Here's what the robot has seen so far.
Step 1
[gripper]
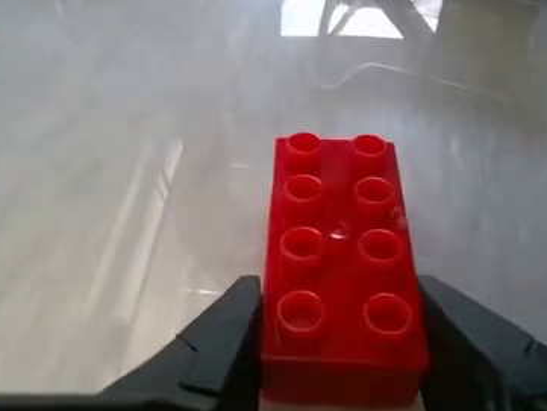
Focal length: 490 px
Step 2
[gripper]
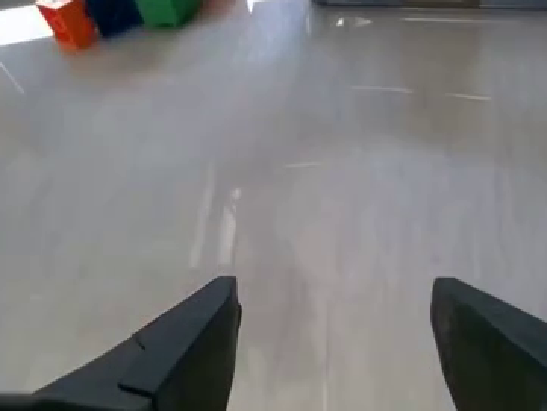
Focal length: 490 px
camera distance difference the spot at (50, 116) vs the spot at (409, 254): 12.3 centimetres
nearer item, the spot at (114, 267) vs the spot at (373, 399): the spot at (373, 399)
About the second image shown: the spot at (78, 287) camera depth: 21.0 centimetres
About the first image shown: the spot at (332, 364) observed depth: 8.5 centimetres
